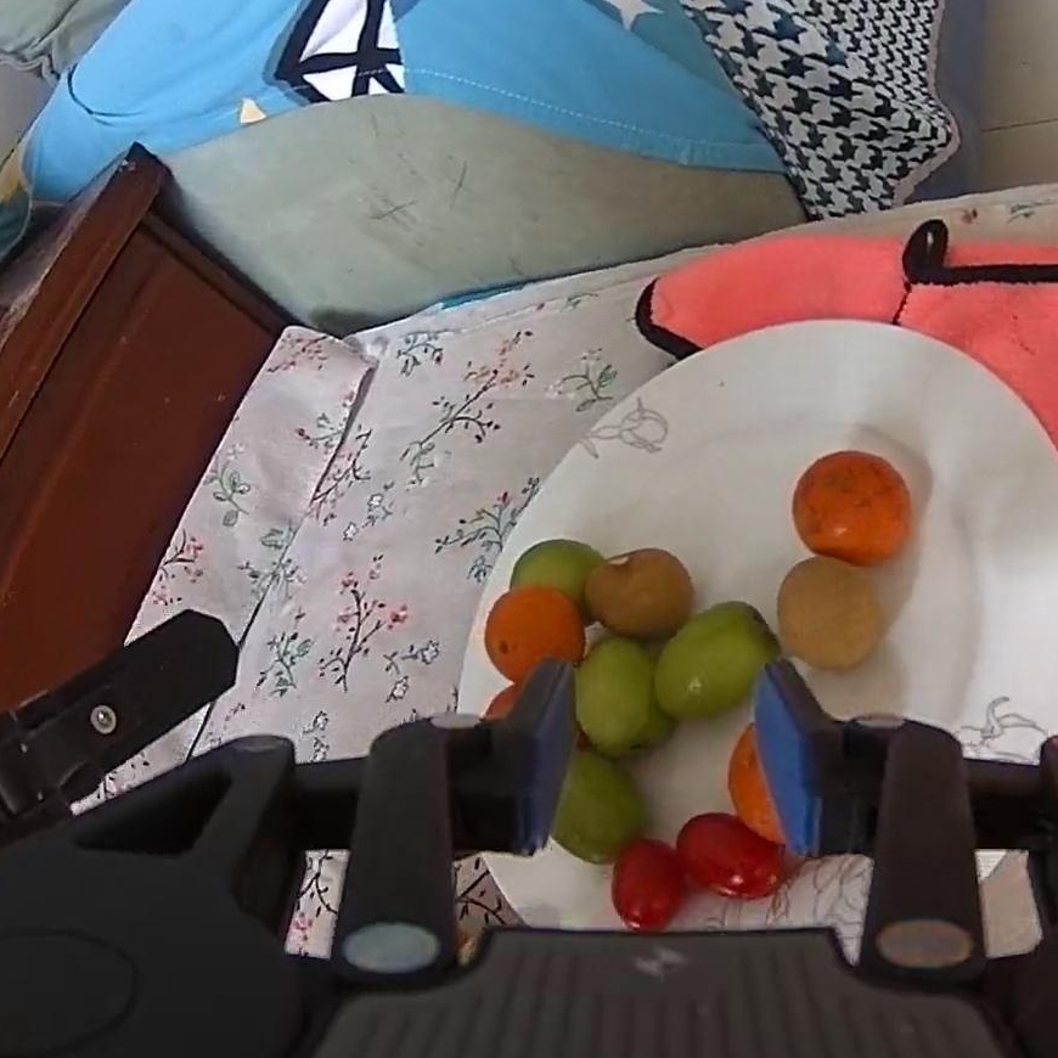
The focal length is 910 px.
Q: Give your best guess for how wide the brownish-yellow fruit at pixel x=827, y=603 is. Answer in cm.
A: 2.7
Q: Is it the brown fruit at pixel x=639, y=592 or the white plate at pixel x=692, y=466 that's closer to the camera?
A: brown fruit
Q: Hey, how wide's the brown fruit at pixel x=639, y=592? Answer in cm.
A: 3.1
Q: Depth reading at the brownish-yellow fruit at pixel x=827, y=603? Answer in cm.
A: 22.1
